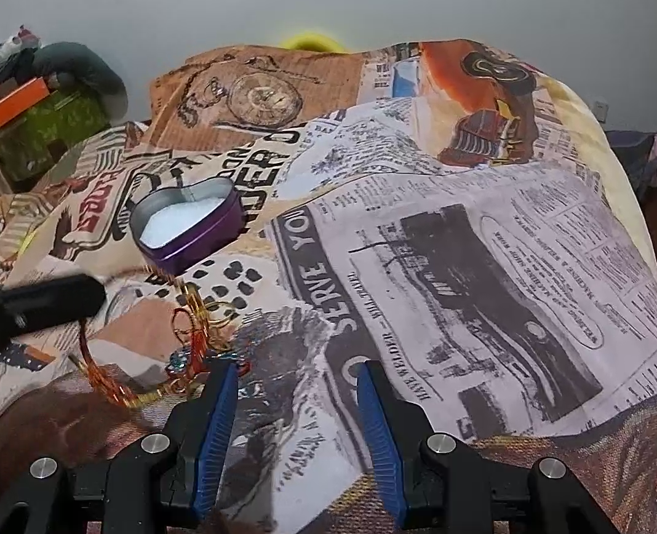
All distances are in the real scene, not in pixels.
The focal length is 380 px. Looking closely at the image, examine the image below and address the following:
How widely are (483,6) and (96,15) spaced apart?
5.259ft

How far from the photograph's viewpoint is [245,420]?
14.4 cm

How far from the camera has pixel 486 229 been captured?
0.264 m

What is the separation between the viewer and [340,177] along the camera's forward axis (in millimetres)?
327

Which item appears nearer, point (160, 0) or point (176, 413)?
point (176, 413)

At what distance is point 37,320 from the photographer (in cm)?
10.5

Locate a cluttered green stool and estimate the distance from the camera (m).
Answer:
[46, 123], 1.178 m

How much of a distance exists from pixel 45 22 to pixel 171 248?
1942mm

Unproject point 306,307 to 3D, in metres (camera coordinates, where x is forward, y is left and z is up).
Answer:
(0.201, 0.012, -0.022)

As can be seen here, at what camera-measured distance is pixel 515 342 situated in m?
0.178

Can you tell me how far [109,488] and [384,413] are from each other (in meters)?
0.068

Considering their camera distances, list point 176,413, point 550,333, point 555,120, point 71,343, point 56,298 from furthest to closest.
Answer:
point 555,120 > point 71,343 > point 550,333 > point 56,298 > point 176,413

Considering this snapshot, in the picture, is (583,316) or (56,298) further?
(583,316)

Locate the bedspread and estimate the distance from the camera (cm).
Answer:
[489, 265], 23.9 cm

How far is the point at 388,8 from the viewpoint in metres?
1.144

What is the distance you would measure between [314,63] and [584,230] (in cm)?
64.2

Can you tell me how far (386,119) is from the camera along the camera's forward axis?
1.415 ft

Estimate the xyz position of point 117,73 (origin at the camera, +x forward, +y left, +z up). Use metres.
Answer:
(1.401, 0.957, 0.917)

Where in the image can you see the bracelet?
(101, 370)

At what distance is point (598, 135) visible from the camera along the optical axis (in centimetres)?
47.0
